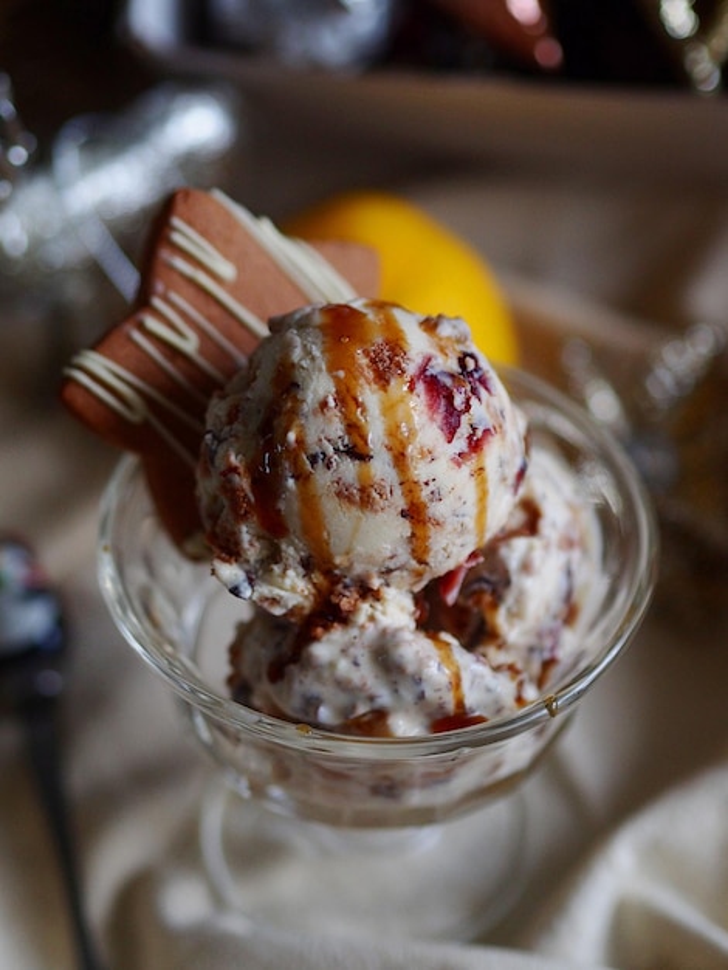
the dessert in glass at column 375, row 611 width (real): 10.5 centimetres
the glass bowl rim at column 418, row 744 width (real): 8.7 centimetres
